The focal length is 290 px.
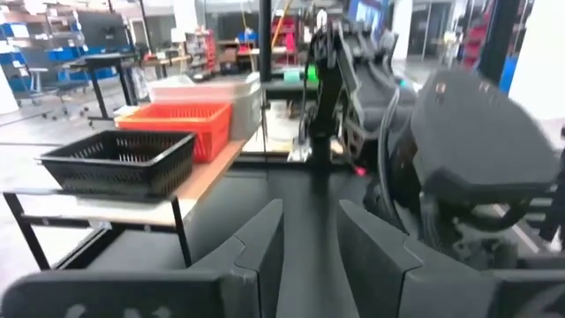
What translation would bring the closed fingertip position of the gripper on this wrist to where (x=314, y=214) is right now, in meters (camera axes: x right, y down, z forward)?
(0.048, 0.083, 0.450)

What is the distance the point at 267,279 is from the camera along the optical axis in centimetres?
6.9

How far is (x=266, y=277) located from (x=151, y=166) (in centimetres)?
28.4

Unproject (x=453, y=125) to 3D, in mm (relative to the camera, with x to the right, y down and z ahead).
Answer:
(88, -19, 148)

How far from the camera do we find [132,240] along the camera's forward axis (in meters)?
0.512

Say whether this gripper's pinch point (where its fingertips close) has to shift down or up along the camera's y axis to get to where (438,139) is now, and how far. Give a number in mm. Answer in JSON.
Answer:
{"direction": "up", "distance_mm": 30}

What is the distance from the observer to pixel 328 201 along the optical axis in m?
0.596

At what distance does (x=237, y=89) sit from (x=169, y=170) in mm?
216

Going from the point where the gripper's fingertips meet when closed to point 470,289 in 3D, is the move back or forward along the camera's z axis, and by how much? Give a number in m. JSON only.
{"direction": "back", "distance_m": 0.070}

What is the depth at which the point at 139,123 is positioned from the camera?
42.0cm

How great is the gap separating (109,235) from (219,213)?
20.1 cm

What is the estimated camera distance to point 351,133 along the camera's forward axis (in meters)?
0.236

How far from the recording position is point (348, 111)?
0.255 meters

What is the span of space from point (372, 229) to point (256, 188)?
58.9 cm

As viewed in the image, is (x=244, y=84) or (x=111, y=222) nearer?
(x=111, y=222)

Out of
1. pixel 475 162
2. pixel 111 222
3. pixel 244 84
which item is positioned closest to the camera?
pixel 475 162

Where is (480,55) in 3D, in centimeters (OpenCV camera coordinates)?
(41.2, -22.4, 59.6)

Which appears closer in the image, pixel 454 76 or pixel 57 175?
pixel 454 76

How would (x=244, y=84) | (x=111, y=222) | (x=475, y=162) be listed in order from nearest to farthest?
(x=475, y=162)
(x=111, y=222)
(x=244, y=84)

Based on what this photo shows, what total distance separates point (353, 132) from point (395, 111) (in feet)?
0.133

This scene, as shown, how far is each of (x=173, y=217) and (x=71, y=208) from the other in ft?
0.427

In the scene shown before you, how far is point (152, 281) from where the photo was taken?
35 millimetres

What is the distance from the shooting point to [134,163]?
0.308 m

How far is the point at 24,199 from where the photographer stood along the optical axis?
1.085 feet

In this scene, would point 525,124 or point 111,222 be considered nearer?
point 525,124

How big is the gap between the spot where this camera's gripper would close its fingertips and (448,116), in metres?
0.097

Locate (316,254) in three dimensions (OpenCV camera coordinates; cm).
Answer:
(5.1, 15.0, 46.1)
